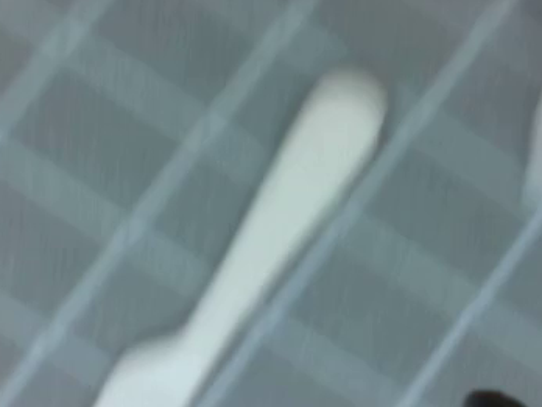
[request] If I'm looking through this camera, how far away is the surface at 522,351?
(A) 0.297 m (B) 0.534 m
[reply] (A) 0.297 m
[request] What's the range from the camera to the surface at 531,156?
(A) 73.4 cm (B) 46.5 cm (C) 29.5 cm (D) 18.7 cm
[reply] (C) 29.5 cm
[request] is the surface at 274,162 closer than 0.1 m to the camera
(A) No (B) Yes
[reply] (A) No
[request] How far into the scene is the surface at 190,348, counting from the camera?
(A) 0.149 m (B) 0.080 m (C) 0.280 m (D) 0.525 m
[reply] (C) 0.280 m
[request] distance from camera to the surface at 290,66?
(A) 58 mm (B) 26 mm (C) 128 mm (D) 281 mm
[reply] (D) 281 mm
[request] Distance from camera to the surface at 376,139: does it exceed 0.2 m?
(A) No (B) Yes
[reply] (B) Yes
